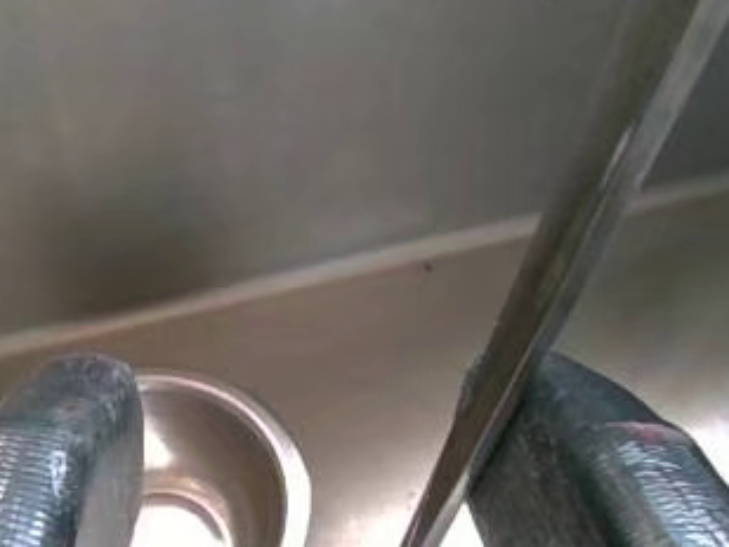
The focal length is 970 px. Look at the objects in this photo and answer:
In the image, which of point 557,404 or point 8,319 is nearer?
point 557,404

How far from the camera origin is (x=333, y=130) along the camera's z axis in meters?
0.369

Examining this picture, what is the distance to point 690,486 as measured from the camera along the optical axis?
0.071m

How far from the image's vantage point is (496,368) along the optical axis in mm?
87

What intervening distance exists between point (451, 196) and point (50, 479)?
34.8 centimetres

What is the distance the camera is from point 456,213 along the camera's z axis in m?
0.412

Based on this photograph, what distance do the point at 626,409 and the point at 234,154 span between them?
0.297m

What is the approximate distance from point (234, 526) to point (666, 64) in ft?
0.926

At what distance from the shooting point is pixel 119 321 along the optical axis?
1.313 feet

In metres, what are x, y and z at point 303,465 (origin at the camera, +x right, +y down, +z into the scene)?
(-0.023, 0.073, 0.352)

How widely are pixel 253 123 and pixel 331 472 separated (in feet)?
0.441

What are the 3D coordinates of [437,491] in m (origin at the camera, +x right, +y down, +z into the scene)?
(0.007, 0.023, 0.098)

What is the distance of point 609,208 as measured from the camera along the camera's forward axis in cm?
7.1

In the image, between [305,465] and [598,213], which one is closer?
[598,213]

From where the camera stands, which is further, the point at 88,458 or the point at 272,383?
the point at 272,383

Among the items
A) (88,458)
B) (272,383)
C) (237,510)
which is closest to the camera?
(88,458)

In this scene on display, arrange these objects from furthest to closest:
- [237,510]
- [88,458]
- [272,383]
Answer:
[272,383] > [237,510] > [88,458]

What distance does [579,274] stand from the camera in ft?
0.248

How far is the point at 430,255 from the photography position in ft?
1.373

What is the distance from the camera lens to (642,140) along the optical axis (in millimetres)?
68

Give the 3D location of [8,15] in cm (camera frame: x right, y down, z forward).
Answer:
(-11.7, -8.5, 30.2)

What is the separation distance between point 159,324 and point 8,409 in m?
0.328

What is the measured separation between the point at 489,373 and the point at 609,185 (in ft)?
0.082
